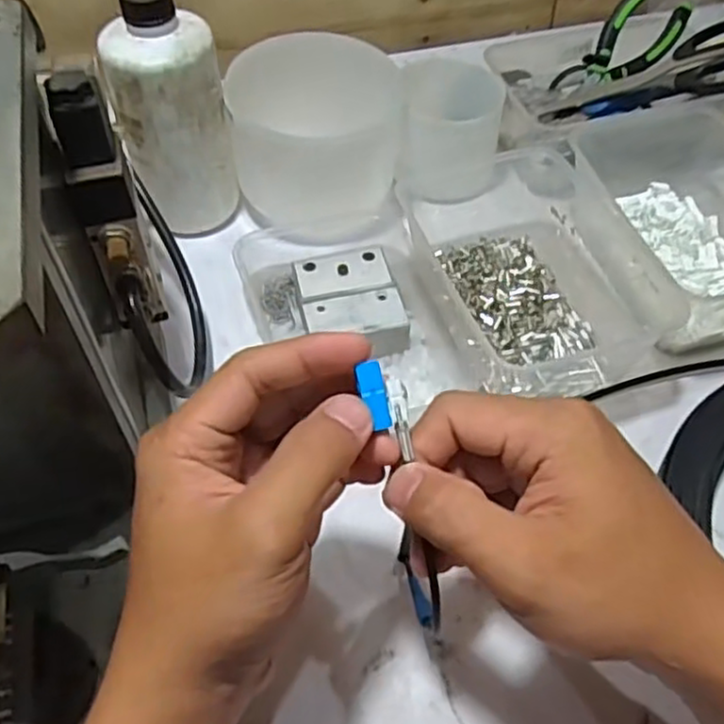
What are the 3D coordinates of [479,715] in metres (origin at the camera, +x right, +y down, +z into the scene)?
(0.054, 0.163, 0.324)

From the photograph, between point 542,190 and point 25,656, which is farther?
point 542,190

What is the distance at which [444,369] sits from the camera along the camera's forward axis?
444 millimetres

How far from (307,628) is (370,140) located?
324 millimetres

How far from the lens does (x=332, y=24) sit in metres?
0.759

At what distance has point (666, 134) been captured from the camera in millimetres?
547

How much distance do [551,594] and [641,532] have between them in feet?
0.121

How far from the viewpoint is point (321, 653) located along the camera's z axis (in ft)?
1.121

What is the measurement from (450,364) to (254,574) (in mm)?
259

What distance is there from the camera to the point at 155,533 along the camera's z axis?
231 mm

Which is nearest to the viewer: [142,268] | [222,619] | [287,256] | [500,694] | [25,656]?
[222,619]

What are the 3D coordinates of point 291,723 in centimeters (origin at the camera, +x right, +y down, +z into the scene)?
(-3.2, 16.4, 32.0)

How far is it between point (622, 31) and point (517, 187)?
162 mm

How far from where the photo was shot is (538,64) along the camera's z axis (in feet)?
1.906

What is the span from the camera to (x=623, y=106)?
0.550 meters

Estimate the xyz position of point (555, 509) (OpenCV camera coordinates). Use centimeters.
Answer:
(6.4, 4.8, 23.1)

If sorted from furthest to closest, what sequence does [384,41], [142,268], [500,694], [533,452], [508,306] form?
[384,41]
[508,306]
[142,268]
[500,694]
[533,452]

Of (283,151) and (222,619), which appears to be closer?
(222,619)

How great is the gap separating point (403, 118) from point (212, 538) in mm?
370

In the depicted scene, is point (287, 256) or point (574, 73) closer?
point (287, 256)

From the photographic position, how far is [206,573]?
0.713 feet

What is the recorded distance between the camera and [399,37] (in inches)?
31.47

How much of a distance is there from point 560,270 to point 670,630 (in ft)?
1.046
